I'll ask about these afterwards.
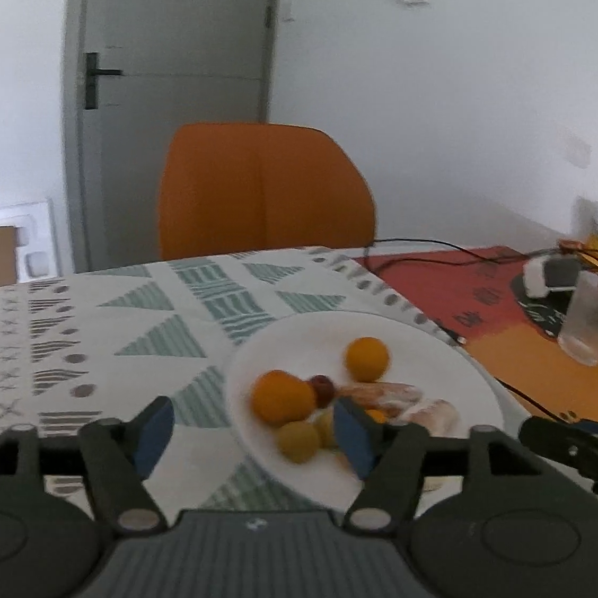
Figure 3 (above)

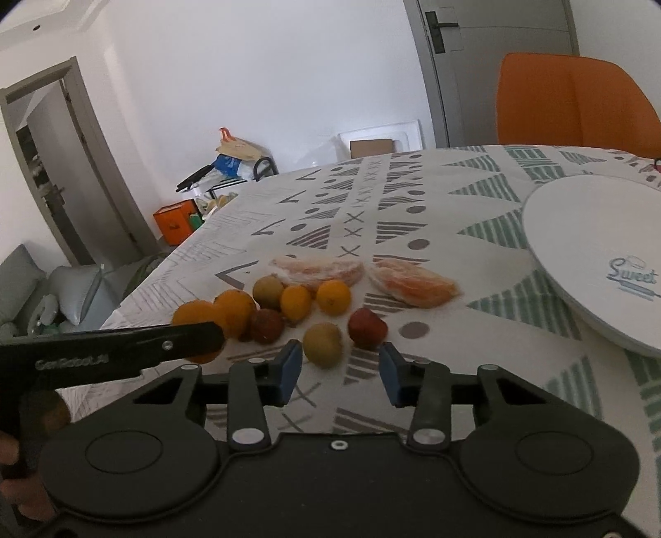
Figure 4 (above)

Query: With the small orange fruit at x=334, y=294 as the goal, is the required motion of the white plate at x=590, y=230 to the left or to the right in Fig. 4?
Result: left
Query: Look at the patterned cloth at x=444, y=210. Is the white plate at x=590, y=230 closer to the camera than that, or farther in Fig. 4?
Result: closer
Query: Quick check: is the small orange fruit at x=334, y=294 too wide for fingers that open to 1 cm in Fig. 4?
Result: yes
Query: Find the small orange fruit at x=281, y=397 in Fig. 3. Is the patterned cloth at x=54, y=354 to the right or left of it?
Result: left
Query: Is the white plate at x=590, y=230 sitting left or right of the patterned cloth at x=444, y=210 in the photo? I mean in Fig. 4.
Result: right
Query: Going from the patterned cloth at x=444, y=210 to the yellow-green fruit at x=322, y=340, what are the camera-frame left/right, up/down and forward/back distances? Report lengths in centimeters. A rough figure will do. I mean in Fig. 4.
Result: 11 left; 10 down; 10 back
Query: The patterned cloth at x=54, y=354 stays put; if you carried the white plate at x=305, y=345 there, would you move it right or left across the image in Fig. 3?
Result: left
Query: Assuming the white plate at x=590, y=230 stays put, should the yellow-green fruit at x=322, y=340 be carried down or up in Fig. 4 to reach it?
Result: up
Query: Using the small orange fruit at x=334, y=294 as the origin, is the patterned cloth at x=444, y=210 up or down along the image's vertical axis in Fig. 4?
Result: up
